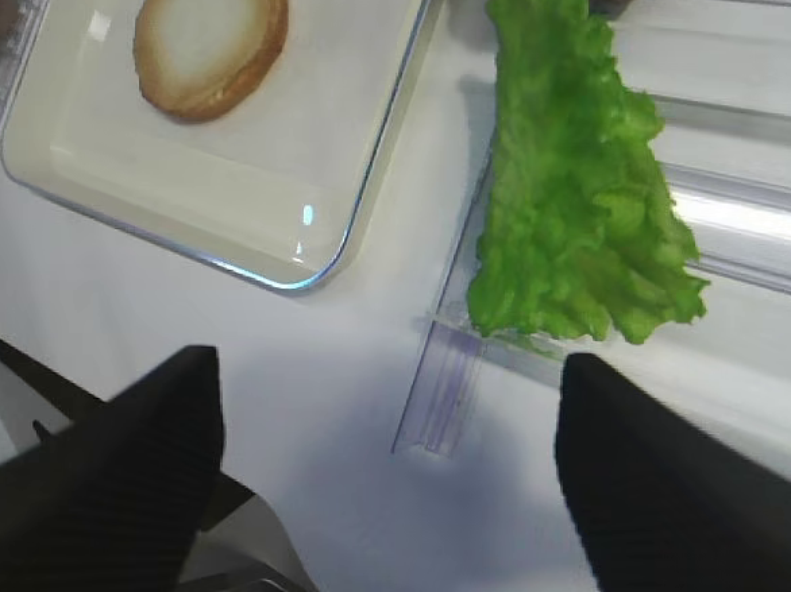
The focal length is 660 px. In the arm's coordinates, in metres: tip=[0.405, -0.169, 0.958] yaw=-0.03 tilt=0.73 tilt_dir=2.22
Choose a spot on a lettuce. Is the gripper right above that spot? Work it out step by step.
Lettuce: pixel (586, 247)
Going straight down, the gripper lands at: (589, 371)
Error right in the image ≈ 0.019 m
Error up in the image ≈ 0.035 m
Image right, in the arm's axes = (cos(yaw), sin(yaw)) = (cos(-0.03), sin(-0.03)) = (1.000, -0.030)
Image up, in the arm's axes = (-sin(yaw), cos(yaw)) = (0.030, 1.000)
Move = error right × image right + error up × image up = 0.019 × (1.000, -0.030) + 0.035 × (0.030, 1.000) = (0.020, 0.034) m
New position = tip + move = (0.405, -0.169) + (0.020, 0.034) = (0.425, -0.135) m
Distance to move = √(0.020² + 0.034²) = 0.039 m
Lined up (within 0.02 m)? 0.039 ≥ 0.02, so no
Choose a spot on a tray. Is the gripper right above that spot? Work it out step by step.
Tray: pixel (255, 193)
Going straight down, the gripper lands at: (589, 371)
Error right in the image ≈ -0.160 m
Error up in the image ≈ 0.087 m
Image right, in the arm's axes = (cos(yaw), sin(yaw)) = (cos(-0.03), sin(-0.03)) = (1.000, -0.030)
Image up, in the arm's axes = (-sin(yaw), cos(yaw)) = (0.030, 1.000)
Move = error right × image right + error up × image up = -0.160 × (1.000, -0.030) + 0.087 × (0.030, 1.000) = (-0.157, 0.092) m
New position = tip + move = (0.405, -0.169) + (-0.157, 0.092) = (0.248, -0.077) m
Distance to move = √((-0.157)² + 0.092²) = 0.182 m
Lined up (within 0.02 m)? 0.182 ≥ 0.02, so no
